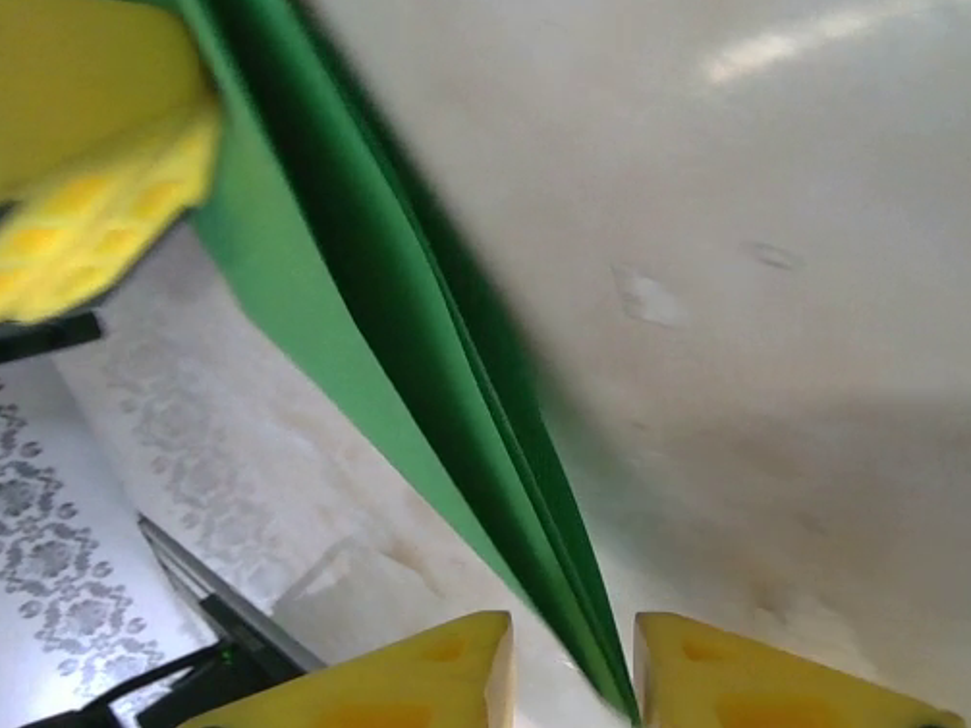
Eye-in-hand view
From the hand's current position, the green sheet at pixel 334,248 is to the left.
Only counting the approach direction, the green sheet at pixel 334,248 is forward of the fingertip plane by 1.9 inches.
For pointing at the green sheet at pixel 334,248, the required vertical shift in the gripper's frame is up.
